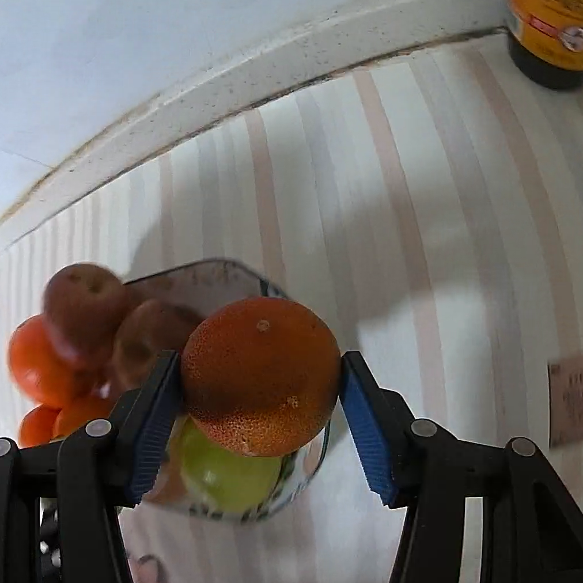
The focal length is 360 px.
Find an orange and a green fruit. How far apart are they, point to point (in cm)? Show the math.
Orange: at (260, 366), depth ≈ 9.7 cm
Green fruit: at (231, 483), depth ≈ 14.6 cm
Gap in the image plane ≈ 7.6 cm
Depth gap = 14.6 - 9.7 = 4.9 cm
Straight-line distance = sqrt(gap in the image plane^2 + depth gap^2) = sqrt(7.6^2 + 4.9^2) = 9.0 cm
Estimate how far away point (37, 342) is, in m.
0.215
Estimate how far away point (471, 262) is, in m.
0.160
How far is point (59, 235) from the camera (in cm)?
34.7
